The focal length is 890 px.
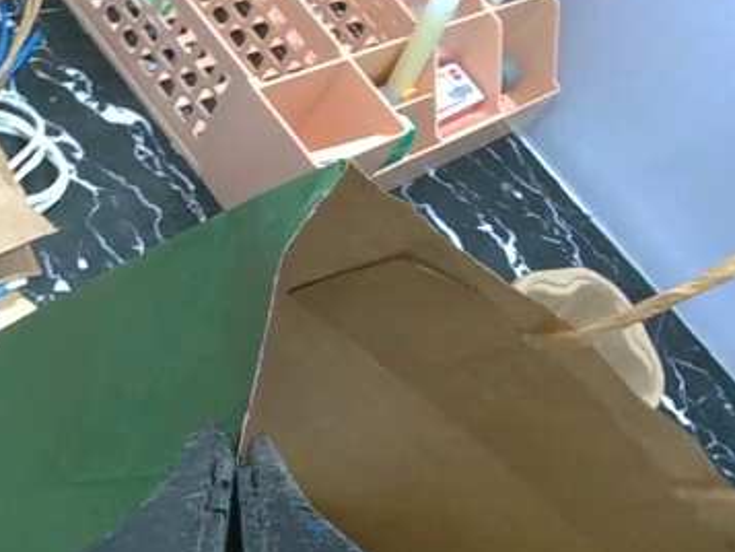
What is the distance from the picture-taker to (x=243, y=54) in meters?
0.632

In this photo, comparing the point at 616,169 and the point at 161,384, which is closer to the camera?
the point at 161,384

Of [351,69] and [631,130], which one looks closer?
[351,69]

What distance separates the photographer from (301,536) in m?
0.094

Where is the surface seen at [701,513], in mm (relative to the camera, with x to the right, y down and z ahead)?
(98, 71, 274)

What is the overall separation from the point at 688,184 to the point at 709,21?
0.125m

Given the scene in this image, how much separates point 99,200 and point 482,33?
0.318 meters

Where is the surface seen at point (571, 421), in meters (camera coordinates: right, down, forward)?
(0.057, 0.042, 0.260)

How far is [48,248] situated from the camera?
1.622 feet

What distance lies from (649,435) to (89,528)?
180 millimetres

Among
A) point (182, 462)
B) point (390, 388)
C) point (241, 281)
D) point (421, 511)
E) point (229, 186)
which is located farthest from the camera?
point (229, 186)

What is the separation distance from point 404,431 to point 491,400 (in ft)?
0.089

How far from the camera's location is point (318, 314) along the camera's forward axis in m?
0.220

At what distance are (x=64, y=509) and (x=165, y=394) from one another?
28 mm

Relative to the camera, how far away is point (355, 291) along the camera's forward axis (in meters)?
0.211

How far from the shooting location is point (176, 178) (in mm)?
568

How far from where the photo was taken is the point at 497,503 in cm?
27.5

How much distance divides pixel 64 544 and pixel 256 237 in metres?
0.061

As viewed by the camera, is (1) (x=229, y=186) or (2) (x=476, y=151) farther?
(2) (x=476, y=151)

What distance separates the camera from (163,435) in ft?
0.469

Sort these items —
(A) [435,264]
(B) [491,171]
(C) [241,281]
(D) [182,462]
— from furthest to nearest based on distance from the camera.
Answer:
(B) [491,171]
(A) [435,264]
(C) [241,281]
(D) [182,462]

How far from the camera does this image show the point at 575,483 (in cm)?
27.2

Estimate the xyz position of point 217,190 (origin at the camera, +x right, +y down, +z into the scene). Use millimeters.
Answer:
(-98, -55, 573)
